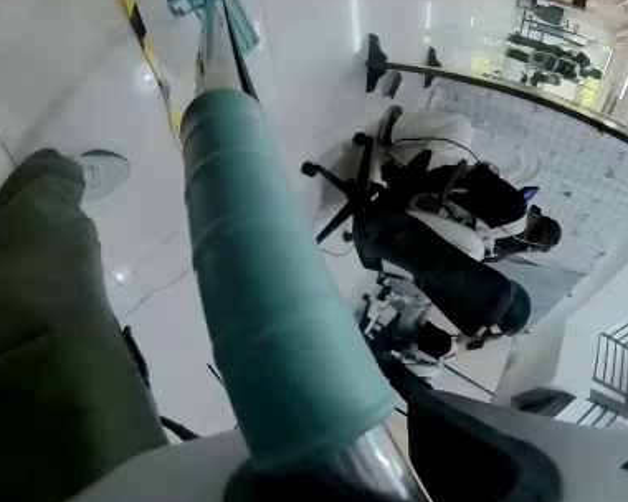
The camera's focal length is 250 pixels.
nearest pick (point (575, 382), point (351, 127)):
point (351, 127)
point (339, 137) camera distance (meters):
1.1
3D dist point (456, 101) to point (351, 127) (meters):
0.9
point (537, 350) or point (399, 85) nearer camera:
point (399, 85)
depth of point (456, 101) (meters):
1.4
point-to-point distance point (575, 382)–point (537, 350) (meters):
0.7
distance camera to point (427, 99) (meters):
1.5
